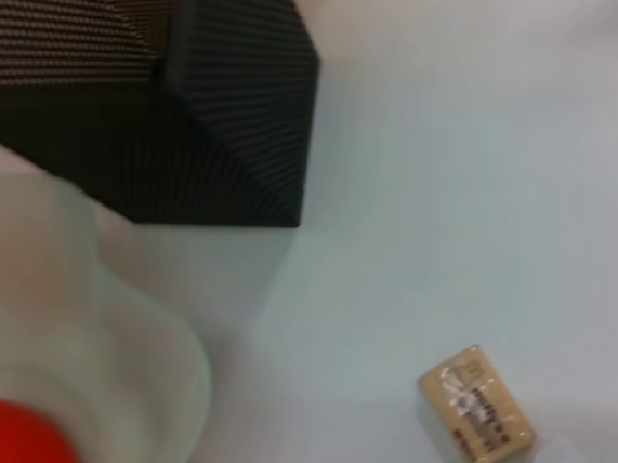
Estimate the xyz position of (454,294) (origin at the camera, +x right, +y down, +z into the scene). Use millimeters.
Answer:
(50, 22, 227)

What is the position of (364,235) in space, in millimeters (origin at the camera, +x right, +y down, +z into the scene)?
(20, 1, 243)

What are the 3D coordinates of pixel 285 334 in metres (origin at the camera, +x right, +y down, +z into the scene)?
(-0.009, 0.038, 0.240)

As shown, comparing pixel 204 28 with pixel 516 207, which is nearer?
pixel 204 28

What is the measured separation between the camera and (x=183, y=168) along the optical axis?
0.197 metres

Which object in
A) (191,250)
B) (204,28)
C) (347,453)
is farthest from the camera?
(191,250)

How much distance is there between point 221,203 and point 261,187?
0.082 ft

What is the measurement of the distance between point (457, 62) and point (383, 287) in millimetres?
92

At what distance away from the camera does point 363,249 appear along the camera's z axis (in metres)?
0.241

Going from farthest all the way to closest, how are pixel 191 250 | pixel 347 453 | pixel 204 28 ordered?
pixel 191 250, pixel 347 453, pixel 204 28

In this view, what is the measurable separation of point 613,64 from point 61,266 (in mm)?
207

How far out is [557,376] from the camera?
210 millimetres

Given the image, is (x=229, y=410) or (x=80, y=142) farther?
(x=229, y=410)

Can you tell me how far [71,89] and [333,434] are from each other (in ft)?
0.454

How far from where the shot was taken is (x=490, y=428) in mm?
199

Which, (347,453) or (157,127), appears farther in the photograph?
(347,453)

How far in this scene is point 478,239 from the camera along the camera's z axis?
23.1 centimetres

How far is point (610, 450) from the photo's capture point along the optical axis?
0.200m

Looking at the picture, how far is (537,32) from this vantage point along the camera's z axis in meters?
0.248

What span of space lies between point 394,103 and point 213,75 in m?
0.105

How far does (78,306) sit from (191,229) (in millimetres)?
51

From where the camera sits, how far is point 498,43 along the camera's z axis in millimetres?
251

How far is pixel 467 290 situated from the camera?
22.6 cm
